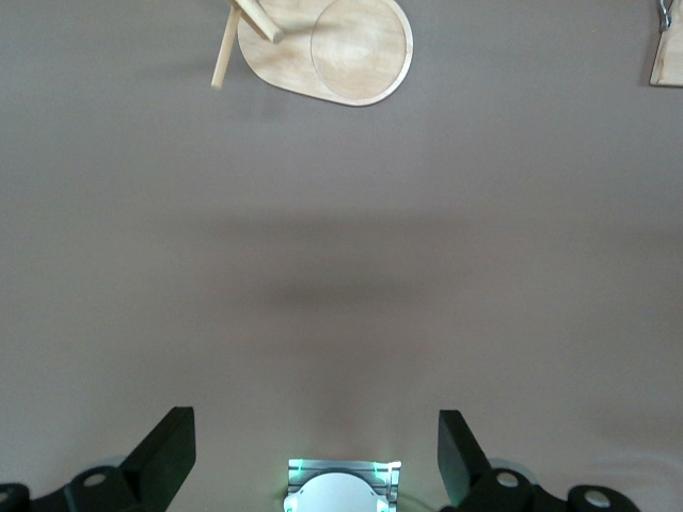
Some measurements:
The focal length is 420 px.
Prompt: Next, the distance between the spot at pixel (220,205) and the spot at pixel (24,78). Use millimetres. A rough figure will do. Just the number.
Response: 291

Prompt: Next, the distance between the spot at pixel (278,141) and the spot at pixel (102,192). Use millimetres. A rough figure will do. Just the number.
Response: 258

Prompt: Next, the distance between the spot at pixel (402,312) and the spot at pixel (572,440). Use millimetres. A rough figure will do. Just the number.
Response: 386

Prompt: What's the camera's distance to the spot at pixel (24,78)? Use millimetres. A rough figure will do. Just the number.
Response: 530

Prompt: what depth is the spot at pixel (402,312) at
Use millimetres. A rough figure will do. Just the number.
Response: 630

